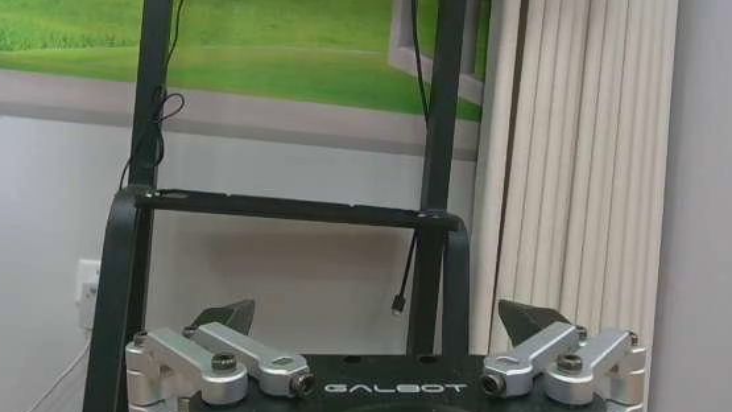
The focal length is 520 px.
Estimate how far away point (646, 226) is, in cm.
101.1
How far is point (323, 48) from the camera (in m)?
1.035
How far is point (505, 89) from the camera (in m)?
0.976
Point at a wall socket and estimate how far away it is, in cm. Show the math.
Position in the image: (87, 267)
Opposite edges: (83, 327), (89, 259)
Apparent span = √((89 − 83)² + (327 − 259)²) = 68 px
Real span ≈ 12.9 cm
Distance from the camera = focal length × real span / apparent span = 520 × 12.9 / 68 = 98.6 cm
